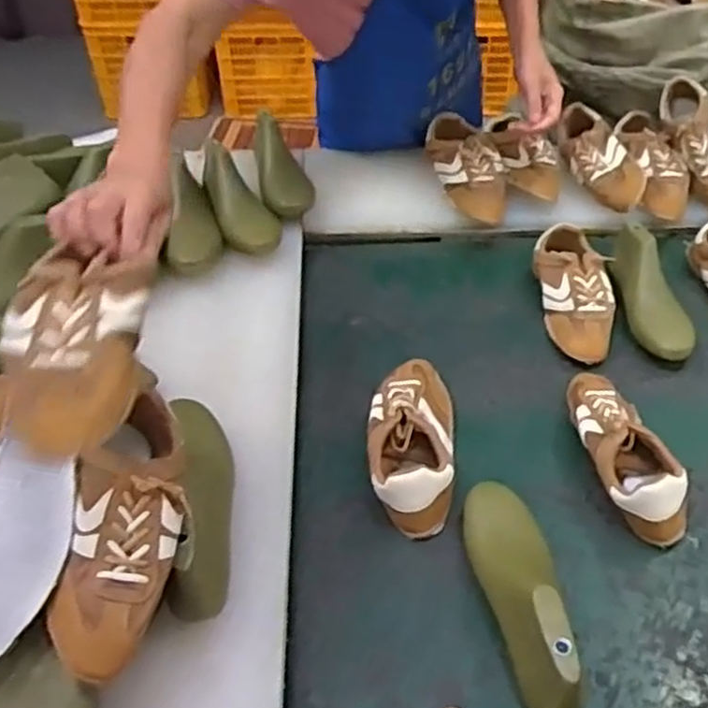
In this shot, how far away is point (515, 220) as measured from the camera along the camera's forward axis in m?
1.207

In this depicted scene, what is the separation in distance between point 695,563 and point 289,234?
29.29 inches

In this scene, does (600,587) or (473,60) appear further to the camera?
(473,60)

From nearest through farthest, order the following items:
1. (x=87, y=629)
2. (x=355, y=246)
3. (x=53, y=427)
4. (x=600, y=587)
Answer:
(x=53, y=427) → (x=87, y=629) → (x=600, y=587) → (x=355, y=246)

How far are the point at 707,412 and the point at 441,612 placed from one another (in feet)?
1.495

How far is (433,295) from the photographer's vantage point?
112.9cm

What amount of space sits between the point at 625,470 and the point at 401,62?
2.379 ft

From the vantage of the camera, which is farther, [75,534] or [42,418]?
[75,534]

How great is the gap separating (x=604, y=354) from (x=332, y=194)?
527 millimetres

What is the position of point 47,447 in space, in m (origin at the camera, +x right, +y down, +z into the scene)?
(-0.207, 0.065, 0.528)

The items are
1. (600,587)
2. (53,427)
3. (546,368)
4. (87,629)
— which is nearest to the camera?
(53,427)

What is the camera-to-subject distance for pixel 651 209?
47.18 inches

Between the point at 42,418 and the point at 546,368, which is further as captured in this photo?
the point at 546,368

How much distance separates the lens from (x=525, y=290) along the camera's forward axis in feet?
3.713

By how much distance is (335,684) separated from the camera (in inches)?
27.63

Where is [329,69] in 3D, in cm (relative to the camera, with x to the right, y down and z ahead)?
(-3.5, -46.1, 124.7)

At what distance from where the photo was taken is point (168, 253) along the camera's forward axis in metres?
1.024

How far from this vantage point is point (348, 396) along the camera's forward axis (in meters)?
0.971

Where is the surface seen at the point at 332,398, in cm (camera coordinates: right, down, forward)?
(-2.5, 5.9, 96.1)

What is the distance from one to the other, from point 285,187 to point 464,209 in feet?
0.944

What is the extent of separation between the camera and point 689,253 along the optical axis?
115.5 cm

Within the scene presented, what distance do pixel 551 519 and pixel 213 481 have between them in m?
0.379

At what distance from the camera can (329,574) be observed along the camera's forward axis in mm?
786
